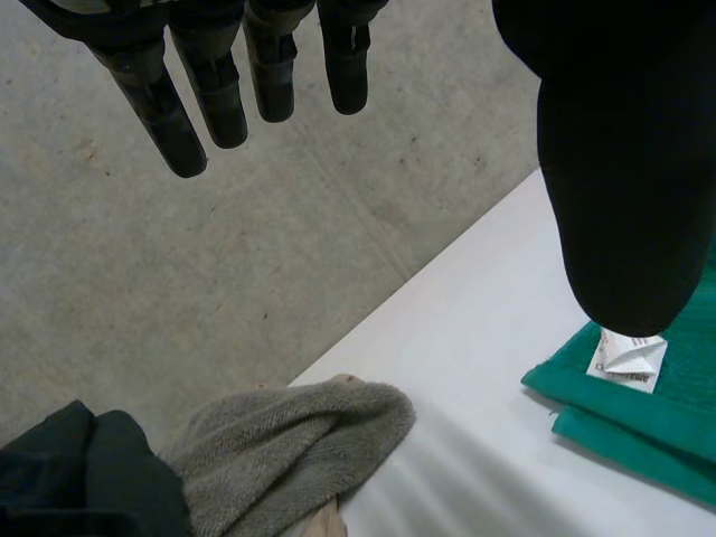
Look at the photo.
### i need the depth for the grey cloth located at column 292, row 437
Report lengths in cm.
32.3 centimetres

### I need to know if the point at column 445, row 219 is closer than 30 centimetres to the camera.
no

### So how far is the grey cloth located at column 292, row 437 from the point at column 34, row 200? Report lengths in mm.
463 millimetres

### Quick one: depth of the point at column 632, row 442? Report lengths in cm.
22.2 centimetres

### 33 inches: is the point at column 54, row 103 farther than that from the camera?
no

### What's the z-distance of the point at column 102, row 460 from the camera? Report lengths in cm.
29.9 centimetres

